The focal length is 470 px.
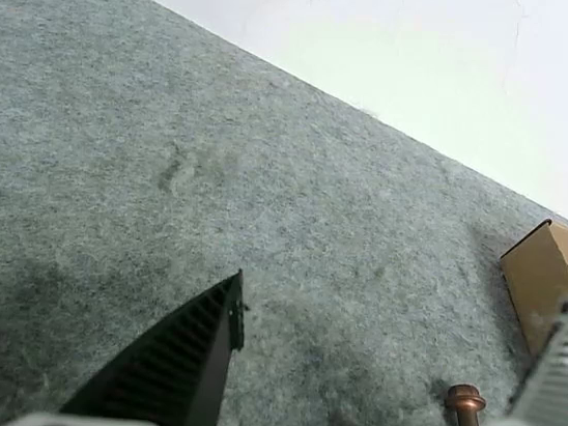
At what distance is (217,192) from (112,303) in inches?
4.00

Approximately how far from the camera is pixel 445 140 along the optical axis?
455mm

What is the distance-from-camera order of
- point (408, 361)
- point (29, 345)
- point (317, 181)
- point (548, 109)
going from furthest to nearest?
point (548, 109), point (317, 181), point (408, 361), point (29, 345)

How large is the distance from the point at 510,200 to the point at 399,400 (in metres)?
0.283

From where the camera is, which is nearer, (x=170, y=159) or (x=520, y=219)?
(x=170, y=159)

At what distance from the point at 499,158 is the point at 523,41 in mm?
111

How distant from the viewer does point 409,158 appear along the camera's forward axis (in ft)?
1.399

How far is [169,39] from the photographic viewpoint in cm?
39.2

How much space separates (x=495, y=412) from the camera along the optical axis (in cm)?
26.3

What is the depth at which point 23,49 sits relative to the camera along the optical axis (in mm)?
307

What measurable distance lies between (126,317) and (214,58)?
263 mm

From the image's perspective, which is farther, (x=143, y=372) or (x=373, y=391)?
(x=373, y=391)

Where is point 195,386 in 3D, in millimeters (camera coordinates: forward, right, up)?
(90, -17, -34)

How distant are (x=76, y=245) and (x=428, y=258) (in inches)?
9.11

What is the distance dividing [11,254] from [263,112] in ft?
0.731

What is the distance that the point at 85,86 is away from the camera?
1.009ft

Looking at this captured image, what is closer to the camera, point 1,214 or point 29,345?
point 29,345

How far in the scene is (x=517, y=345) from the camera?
1.017 ft

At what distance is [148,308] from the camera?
0.217 m

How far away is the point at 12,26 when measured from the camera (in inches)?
12.59

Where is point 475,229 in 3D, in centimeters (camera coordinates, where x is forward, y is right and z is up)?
(38.9, 15.7, -1.4)

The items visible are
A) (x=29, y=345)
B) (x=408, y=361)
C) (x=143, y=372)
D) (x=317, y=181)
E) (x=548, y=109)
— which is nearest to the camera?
(x=143, y=372)

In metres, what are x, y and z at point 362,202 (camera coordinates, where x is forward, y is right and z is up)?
(0.348, 0.058, 0.008)
